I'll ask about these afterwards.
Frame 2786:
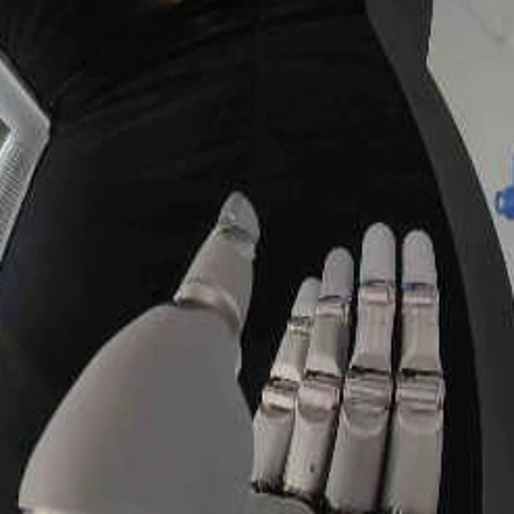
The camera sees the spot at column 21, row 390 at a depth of 74.0 centimetres.
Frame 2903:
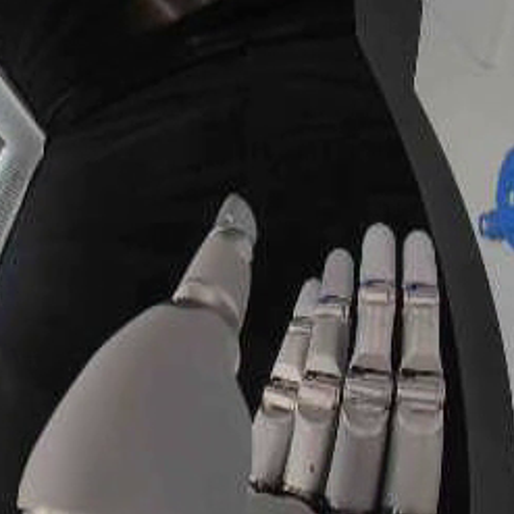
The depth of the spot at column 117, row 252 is 85.7 centimetres.
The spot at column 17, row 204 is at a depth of 126.4 centimetres.
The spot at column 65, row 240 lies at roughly 97.3 centimetres from the camera.
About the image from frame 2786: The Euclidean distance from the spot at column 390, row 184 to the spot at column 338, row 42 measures 57.1 centimetres.
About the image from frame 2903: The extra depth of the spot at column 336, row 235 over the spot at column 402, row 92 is 31.5 centimetres.
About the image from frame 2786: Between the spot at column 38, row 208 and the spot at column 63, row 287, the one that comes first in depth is the spot at column 63, row 287.
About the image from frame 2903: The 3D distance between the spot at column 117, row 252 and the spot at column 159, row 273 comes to 19.9 centimetres.
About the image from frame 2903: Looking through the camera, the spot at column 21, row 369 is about 75.9 centimetres away.
